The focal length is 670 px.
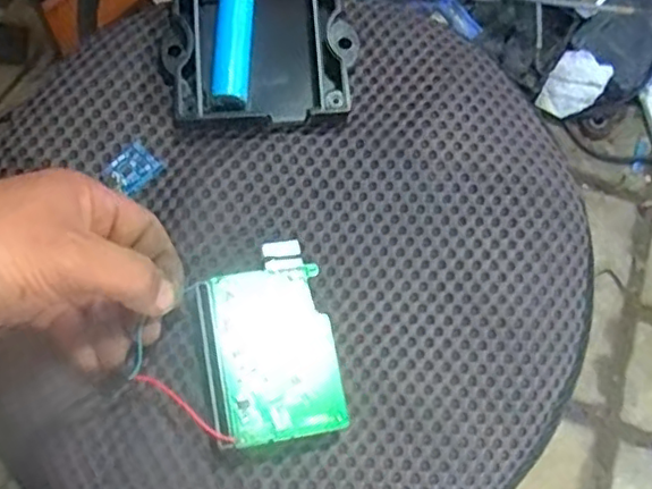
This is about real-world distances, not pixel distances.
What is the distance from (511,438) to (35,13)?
51.4 cm

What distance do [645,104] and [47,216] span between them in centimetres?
54.9

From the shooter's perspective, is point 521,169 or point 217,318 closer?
point 217,318

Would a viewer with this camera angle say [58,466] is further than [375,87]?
No

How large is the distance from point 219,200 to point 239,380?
0.10 meters

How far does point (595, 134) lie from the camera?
613mm

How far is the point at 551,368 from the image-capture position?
325 mm

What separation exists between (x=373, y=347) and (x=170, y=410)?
0.10 meters

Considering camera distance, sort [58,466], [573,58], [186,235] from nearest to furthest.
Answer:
[58,466]
[186,235]
[573,58]

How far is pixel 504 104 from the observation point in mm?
361

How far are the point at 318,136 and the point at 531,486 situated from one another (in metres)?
0.34

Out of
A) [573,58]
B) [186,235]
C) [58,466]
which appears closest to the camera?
[58,466]

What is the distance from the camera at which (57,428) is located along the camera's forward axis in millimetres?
311

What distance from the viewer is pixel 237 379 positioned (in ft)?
0.99

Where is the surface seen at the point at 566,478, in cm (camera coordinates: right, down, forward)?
(18.7, 18.2, 52.3)

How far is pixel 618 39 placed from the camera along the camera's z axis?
586mm

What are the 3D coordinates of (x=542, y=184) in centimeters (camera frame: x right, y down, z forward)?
(11.2, -3.1, 34.7)

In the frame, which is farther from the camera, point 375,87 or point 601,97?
point 601,97

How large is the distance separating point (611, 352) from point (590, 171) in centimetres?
16.1

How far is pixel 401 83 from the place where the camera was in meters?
0.37

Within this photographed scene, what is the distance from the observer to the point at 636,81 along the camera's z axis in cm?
59.2

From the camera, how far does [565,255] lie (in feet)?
1.12

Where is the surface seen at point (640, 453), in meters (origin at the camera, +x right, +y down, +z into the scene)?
(0.250, 0.166, 0.534)
